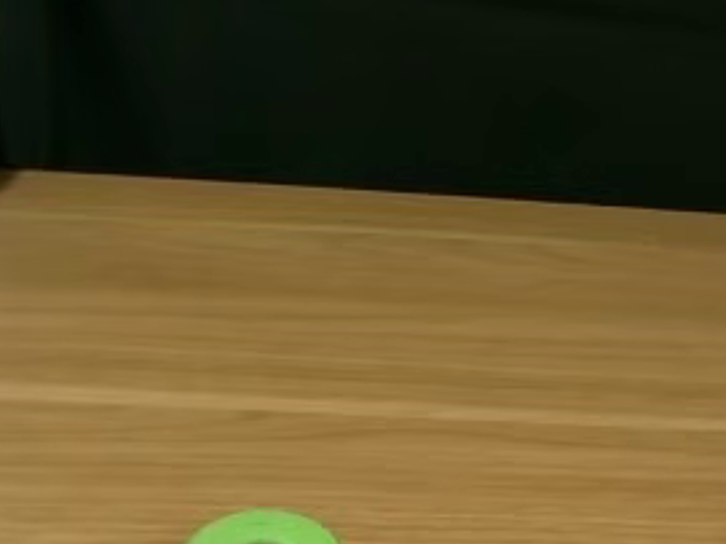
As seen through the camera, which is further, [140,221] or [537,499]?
[140,221]

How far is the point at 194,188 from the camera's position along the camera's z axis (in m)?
0.610

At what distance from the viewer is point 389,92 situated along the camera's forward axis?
0.695 m

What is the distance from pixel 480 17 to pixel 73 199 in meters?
0.275

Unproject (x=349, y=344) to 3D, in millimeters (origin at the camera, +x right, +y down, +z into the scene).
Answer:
(-5, 33, 464)

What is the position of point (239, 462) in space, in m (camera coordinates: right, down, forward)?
(-0.045, 0.071, 0.382)

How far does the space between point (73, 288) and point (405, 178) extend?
28.4 cm

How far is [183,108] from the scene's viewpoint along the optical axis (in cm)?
71.3

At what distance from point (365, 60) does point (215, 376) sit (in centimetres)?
31.7

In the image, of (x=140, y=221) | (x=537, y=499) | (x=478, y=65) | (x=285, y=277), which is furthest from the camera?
(x=478, y=65)

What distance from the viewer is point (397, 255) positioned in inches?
21.55

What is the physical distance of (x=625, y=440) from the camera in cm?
40.5

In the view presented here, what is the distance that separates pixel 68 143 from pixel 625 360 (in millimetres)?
435

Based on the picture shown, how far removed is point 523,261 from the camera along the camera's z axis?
549 millimetres

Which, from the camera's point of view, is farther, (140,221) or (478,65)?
(478,65)

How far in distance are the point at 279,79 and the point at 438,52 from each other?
0.104m

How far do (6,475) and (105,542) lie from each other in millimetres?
53

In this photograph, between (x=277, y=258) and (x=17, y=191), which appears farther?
(x=17, y=191)

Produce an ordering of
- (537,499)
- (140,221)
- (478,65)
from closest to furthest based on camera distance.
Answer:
(537,499)
(140,221)
(478,65)

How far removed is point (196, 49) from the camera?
69.6 centimetres

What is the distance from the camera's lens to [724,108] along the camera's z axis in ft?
2.218

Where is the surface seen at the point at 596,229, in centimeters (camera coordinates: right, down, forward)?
(13.3, -2.4, 59.1)

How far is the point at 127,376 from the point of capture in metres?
0.432
